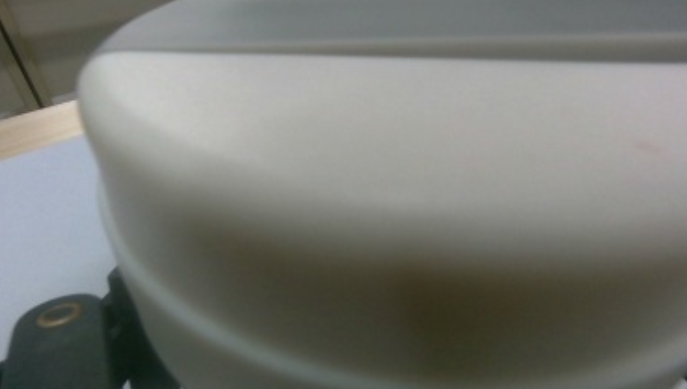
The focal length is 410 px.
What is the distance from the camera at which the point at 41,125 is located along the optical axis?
11.56 inches

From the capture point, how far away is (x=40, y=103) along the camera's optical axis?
115.7 cm

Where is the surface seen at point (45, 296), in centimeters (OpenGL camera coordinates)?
(-11.4, -3.9, -15.4)

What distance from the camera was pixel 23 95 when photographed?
3.664 ft

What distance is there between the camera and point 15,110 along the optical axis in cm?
112.0

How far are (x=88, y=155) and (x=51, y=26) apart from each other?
3.855 ft

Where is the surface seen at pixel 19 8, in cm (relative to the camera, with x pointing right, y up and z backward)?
(-83.5, 48.0, -102.9)

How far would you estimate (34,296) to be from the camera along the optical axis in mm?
154

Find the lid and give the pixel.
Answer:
(414, 200)

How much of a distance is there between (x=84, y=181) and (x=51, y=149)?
0.147ft

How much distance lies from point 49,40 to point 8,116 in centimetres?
24.2

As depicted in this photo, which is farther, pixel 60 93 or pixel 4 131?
pixel 60 93

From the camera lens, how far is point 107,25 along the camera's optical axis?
1.190 meters

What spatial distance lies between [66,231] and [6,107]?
1252mm

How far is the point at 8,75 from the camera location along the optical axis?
3.518 ft

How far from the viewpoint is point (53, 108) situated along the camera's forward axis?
306 millimetres
